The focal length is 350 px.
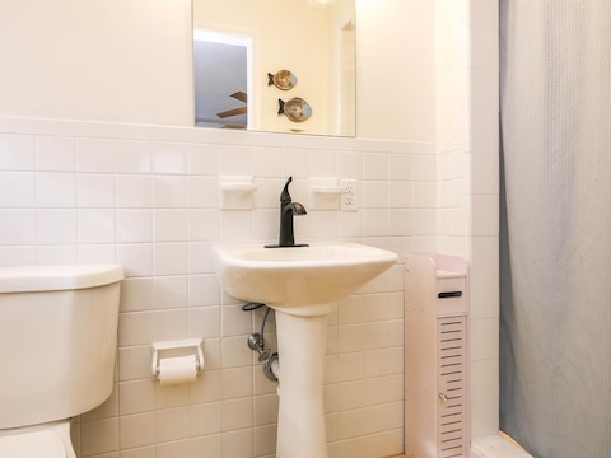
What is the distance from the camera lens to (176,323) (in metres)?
1.10

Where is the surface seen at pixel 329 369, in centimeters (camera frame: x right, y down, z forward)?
(8, 52, 130)

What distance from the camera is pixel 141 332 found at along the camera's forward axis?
1059 mm

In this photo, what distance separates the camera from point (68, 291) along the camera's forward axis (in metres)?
0.81

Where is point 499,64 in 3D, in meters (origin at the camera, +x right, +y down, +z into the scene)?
(0.72, -0.62, 1.39)

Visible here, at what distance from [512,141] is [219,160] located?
1054mm

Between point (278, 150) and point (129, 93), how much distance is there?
52 cm

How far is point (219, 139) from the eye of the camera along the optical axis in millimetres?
1148

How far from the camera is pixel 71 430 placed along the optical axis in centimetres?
98

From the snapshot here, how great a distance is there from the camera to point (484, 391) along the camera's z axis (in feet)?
4.45

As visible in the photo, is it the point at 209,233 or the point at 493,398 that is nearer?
the point at 209,233

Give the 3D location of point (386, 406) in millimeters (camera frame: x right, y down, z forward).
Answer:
(307, 691, 1386)

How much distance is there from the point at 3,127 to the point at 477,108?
1576 millimetres

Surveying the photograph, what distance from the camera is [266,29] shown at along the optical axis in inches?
48.2

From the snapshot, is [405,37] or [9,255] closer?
[9,255]

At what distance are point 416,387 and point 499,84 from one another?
46.6 inches

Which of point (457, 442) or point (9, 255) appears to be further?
point (457, 442)

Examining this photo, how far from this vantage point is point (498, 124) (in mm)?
1381

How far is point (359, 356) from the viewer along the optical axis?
1.34 metres

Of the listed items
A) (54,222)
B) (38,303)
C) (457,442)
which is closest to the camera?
(38,303)

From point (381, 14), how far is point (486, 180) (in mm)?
755

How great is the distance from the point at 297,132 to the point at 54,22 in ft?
2.71

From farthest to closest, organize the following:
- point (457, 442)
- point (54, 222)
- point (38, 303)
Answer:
point (457, 442) → point (54, 222) → point (38, 303)
